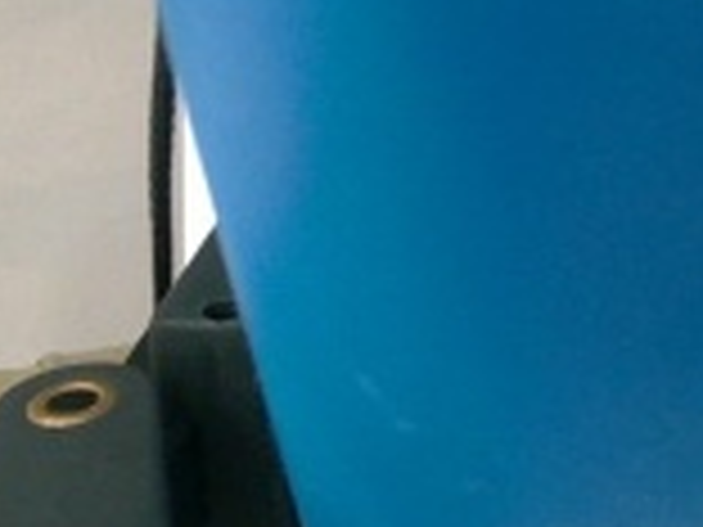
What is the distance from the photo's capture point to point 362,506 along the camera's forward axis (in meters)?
0.068

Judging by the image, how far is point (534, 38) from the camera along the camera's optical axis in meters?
0.040

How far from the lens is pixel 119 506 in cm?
6.8

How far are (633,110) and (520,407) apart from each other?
0.020 m

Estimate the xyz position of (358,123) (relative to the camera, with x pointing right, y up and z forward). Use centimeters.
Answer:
(0.0, 0.7, 4.6)

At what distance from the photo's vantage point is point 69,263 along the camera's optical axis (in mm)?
1538

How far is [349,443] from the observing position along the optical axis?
0.064 metres

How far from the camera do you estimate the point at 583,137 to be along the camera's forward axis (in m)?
0.042

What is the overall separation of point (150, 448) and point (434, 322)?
0.030 metres

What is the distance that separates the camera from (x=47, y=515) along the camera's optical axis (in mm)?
68

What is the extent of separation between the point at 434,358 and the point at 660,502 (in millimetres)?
17

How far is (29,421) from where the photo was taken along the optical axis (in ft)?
0.256

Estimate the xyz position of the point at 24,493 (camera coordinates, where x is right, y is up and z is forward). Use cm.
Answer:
(-2.1, -1.5, 7.0)

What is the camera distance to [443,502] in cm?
6.3

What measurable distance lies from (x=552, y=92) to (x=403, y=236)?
0.012m

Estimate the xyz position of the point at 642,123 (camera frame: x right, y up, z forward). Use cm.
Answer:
(1.3, 0.6, 4.1)

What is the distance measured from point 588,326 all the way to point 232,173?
21mm
